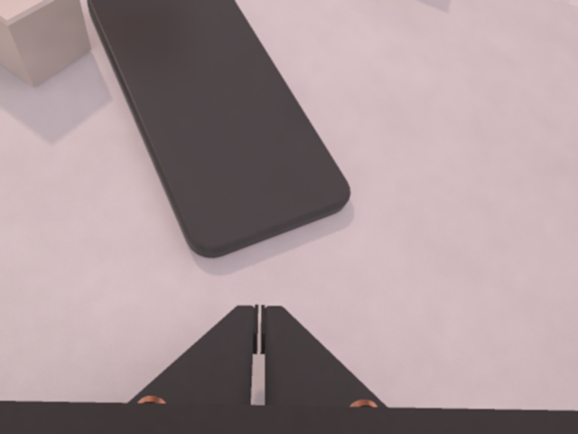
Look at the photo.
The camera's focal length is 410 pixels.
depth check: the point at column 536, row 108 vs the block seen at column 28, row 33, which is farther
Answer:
the point at column 536, row 108
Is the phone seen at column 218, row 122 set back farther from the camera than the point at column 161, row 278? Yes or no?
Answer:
yes
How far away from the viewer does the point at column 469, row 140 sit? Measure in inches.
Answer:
~8.5 inches
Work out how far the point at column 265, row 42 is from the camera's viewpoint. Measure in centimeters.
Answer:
~21.6 centimeters
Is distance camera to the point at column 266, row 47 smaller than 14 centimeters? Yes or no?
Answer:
no
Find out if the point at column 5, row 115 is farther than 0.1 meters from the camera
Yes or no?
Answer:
yes
